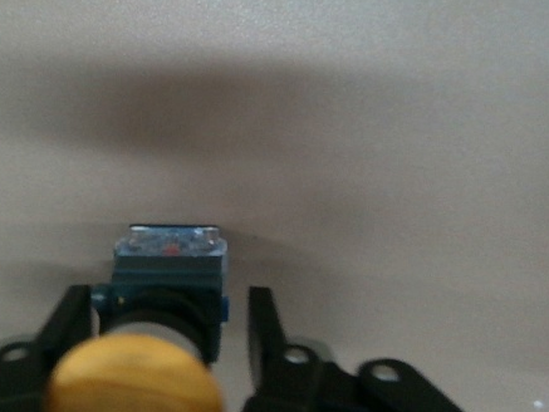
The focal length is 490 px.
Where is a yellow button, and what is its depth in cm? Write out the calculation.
Position in the image: (133, 401)
Edges: (49, 384), (217, 384)
Apparent size = 217 - 49 = 168 px
True size ≈ 3.6 cm
Depth = focal length * true size / apparent size = 490 * 3.6 / 168 = 10.5 cm
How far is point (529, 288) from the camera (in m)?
0.177
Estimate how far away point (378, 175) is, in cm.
17.0
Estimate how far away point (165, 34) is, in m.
0.162
